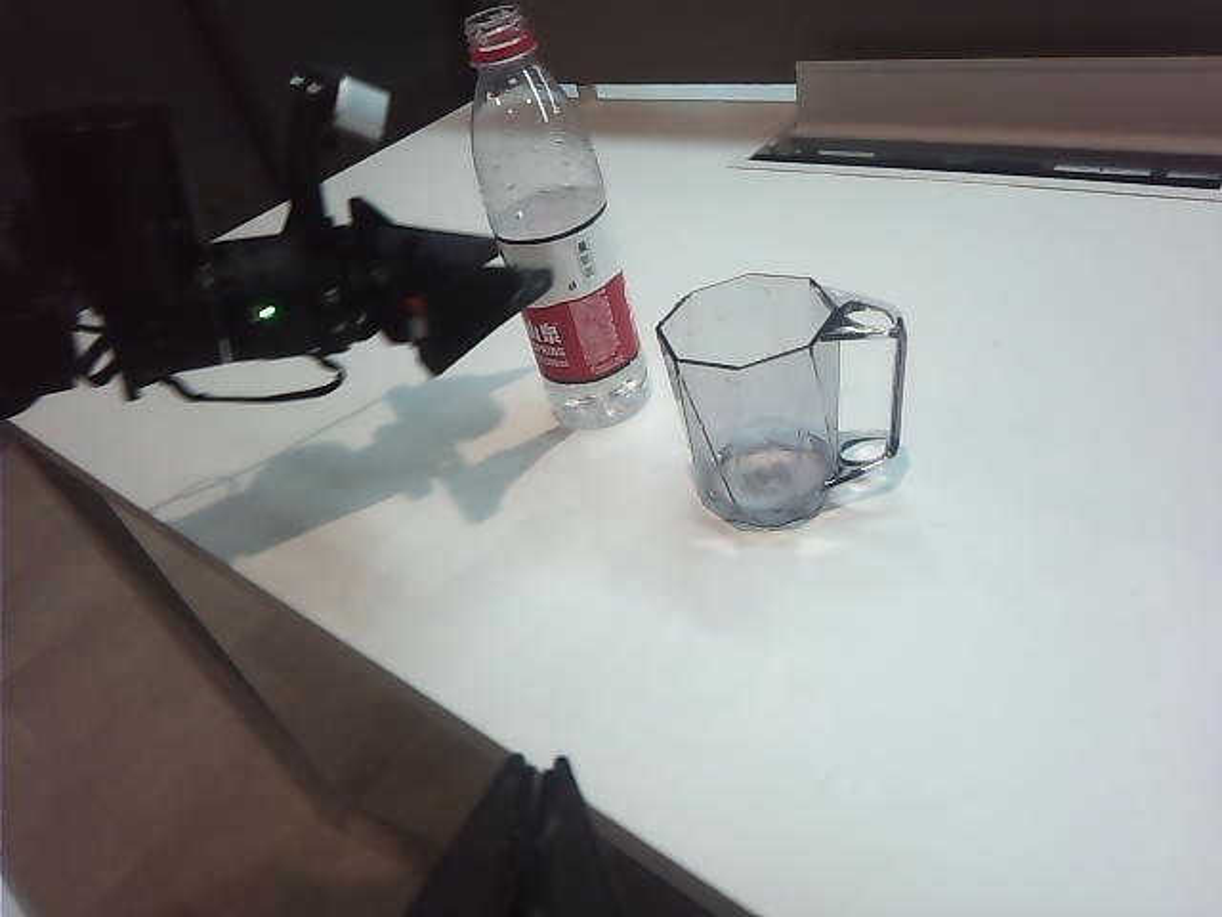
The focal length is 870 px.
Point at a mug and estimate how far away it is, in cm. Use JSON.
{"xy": [749, 342], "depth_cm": 42.5}
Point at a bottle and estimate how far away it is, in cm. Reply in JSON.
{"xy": [537, 163], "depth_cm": 42.7}
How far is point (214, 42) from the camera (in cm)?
97.0
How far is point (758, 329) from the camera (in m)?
0.422
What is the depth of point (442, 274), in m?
0.418
